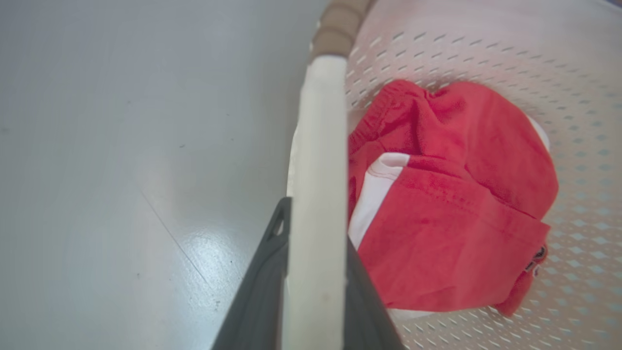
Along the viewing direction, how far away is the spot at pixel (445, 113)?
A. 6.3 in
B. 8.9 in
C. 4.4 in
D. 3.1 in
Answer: A. 6.3 in
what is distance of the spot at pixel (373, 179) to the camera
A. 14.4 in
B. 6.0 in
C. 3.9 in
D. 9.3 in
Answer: B. 6.0 in
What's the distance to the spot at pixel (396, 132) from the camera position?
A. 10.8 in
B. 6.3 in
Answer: B. 6.3 in
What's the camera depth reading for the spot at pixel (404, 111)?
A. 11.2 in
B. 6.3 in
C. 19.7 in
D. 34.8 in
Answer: B. 6.3 in
